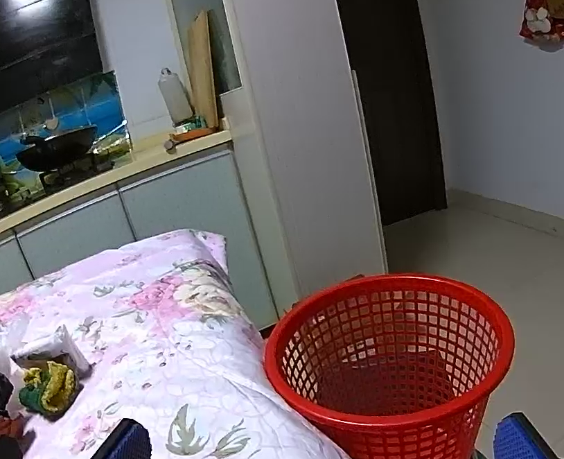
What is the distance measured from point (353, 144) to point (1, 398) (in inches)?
43.24

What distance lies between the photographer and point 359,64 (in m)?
2.126

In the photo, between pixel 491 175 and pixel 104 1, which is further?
pixel 491 175

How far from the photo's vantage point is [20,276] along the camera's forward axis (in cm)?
116.7

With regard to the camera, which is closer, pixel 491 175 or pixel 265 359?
pixel 265 359

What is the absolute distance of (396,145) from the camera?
7.611 feet

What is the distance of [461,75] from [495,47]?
0.299 meters

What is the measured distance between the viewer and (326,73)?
113.7 cm

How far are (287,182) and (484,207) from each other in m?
1.576

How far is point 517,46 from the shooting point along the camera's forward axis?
5.516ft

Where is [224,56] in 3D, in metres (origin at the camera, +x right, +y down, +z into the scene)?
(-0.175, -0.518, 1.194)

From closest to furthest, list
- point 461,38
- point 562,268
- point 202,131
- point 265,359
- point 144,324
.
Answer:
point 265,359 → point 144,324 → point 202,131 → point 562,268 → point 461,38

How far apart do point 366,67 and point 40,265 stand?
1.805 m

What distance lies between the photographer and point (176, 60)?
1743 millimetres

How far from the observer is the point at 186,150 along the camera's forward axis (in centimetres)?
130.6

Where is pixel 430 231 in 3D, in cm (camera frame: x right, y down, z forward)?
(78.8, -0.2, 219.0)

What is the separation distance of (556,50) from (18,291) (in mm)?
2067

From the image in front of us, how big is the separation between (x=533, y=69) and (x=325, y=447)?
2.028 meters

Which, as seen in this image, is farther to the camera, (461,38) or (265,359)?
(461,38)

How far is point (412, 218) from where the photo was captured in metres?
2.408

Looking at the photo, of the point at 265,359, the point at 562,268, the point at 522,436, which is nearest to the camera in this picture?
the point at 522,436

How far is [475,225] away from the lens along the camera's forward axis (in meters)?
2.132

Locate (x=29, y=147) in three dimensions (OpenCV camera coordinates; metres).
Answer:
(-0.846, -0.309, 1.241)
